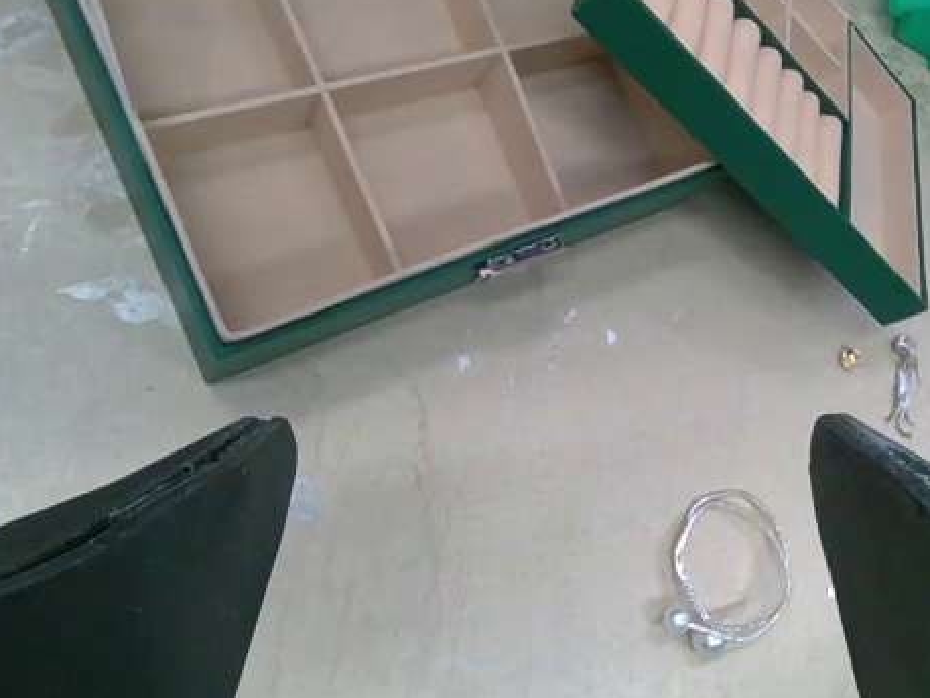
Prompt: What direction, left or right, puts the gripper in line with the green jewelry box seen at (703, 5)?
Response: Right.

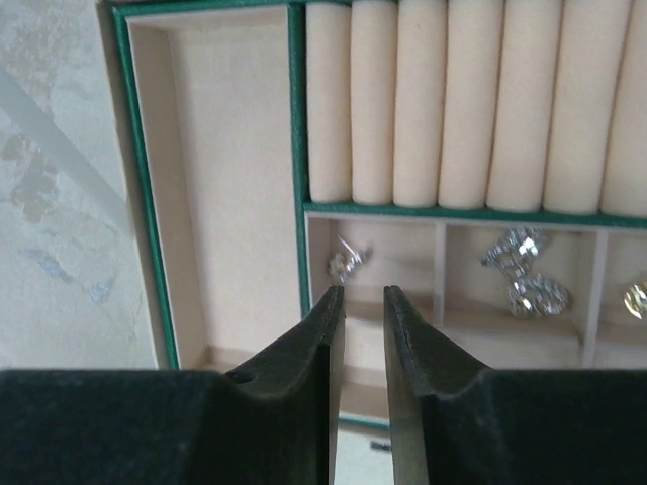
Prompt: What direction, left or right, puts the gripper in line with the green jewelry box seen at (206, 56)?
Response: Left.

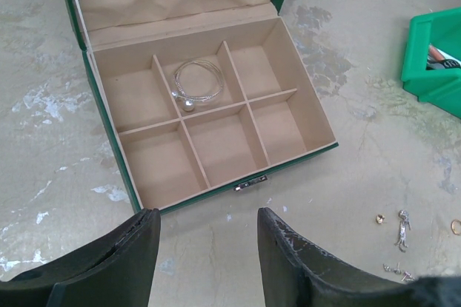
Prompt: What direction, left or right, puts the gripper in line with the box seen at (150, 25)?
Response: Left.

